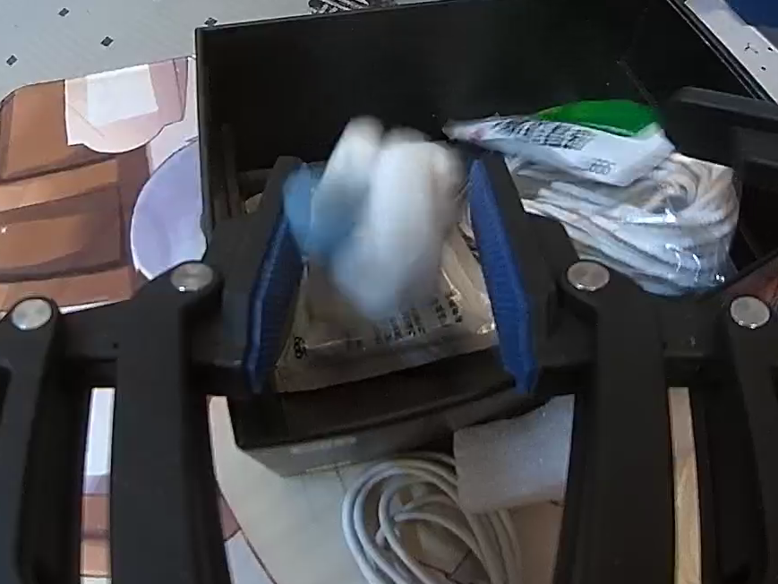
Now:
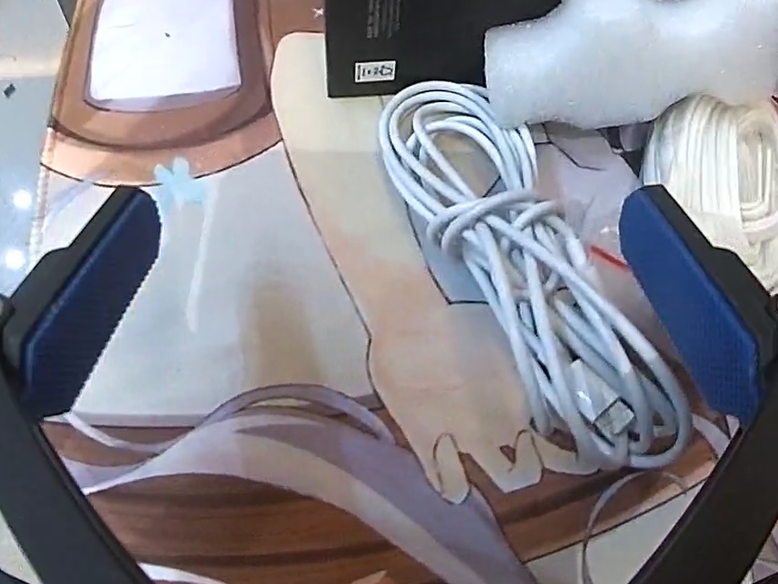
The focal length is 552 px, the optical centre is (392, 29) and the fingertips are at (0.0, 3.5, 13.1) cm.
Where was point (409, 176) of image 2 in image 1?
[381, 578]
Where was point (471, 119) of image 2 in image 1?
[444, 509]
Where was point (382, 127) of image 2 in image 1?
[345, 516]
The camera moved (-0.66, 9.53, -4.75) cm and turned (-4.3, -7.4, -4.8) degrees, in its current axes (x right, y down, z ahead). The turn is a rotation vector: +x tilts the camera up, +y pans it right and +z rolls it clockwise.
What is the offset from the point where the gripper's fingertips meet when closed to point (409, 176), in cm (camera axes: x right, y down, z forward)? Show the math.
In image 1: (381, 578)
Lens distortion: too large to triangulate
Depth by eye ≈ 14.7 cm
Right of the camera = (x − centre x) × depth / focal length = (409 − 392) × 14.7 / 552 = 0.5 cm
Down from the camera = (y − centre y) × depth / focal length = (176 − 29) × 14.7 / 552 = 3.9 cm
From the fingertips = (right, down, depth) − fingertips = (0.5, 3.9, 14.7) − (0.0, 3.5, 13.1) = (0.5, 0.4, 1.6) cm
Is that point where the fingertips would close? maybe
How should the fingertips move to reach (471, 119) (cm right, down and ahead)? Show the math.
In image 1: (444, 509)
Lens distortion: too large to triangulate
Depth by eye ≈ 16.5 cm
Right of the camera = (x − centre x) × depth / focal length = (471 − 392) × 16.5 / 552 = 2.4 cm
Down from the camera = (y − centre y) × depth / focal length = (119 − 29) × 16.5 / 552 = 2.7 cm
From the fingertips = (right, down, depth) − fingertips = (2.4, 2.7, 16.5) − (0.0, 3.5, 13.1) = (2.4, -0.8, 3.4) cm
Is that point where the fingertips would close? no
